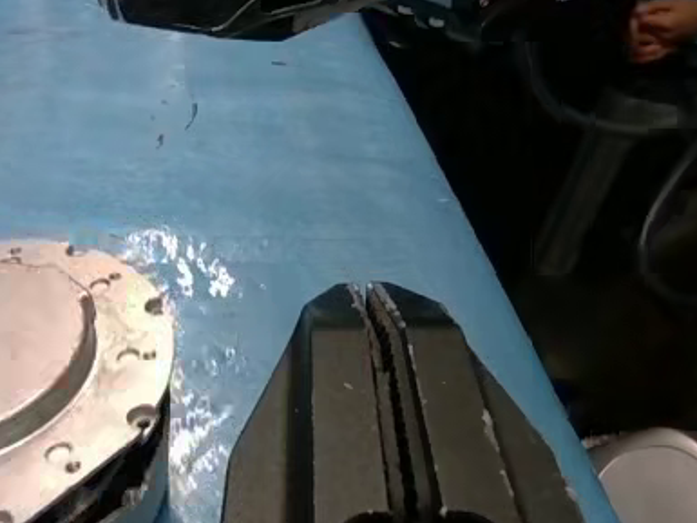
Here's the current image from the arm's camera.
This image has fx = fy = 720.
does the camera sit more than 64 cm from point (196, 176)
(yes/no)
No
Range to point (122, 205) in centimeters?
27.5 cm
Estimate the camera's range to point (518, 362). Answer in centimeters.
24.8 cm
Let me know whether point (11, 165) is farther from the camera than 20 cm. (yes/no)
Yes
Taking depth into account, what's the distance between point (518, 362) and point (196, 176) in centimeters?
15.1 cm
How big is the depth gap between point (78, 37) and point (156, 190) in centimeters?
10.3 cm
Compute the depth of point (44, 321) in camera coordinates. Answer in centimeters.
14.4 cm
